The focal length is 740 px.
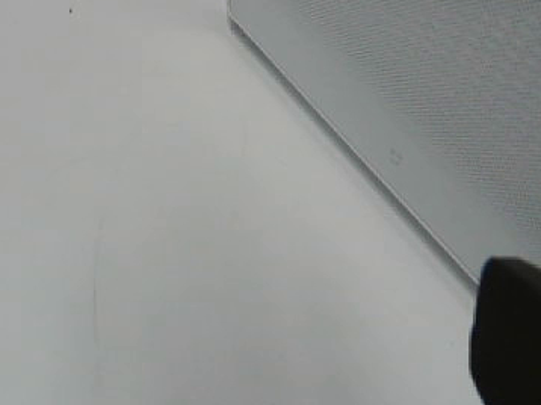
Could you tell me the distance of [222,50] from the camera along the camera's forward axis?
0.528 meters

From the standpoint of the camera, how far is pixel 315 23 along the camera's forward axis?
447mm

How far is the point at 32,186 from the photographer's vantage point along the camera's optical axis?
17.13 inches

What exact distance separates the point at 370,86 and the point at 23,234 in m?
0.214

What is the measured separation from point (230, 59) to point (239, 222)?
0.465ft

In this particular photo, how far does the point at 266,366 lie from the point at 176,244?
88mm

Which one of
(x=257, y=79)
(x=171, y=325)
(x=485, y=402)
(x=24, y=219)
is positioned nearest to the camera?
(x=485, y=402)

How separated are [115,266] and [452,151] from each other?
188 millimetres

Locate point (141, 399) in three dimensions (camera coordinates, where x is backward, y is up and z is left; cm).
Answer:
(-36.3, -9.6, 6.3)

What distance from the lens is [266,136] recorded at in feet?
1.577

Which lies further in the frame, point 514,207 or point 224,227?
point 224,227

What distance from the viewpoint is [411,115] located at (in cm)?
40.5

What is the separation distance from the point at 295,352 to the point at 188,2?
293mm

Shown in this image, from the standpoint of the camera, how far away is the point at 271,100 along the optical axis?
501 mm

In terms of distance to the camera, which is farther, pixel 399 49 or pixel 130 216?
pixel 130 216

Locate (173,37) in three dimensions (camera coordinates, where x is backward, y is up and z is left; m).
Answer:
(-0.530, 0.119, 0.070)

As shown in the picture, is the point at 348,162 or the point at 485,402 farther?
the point at 348,162

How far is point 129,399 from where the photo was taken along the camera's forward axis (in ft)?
1.189

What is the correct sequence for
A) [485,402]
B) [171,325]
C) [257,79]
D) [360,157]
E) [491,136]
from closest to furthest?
1. [485,402]
2. [491,136]
3. [171,325]
4. [360,157]
5. [257,79]

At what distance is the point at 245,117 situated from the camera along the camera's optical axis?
0.490 metres

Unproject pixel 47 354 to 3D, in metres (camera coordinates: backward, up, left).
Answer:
(-0.372, -0.077, 0.113)

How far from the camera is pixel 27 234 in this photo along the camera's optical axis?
0.414m

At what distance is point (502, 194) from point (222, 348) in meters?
0.156
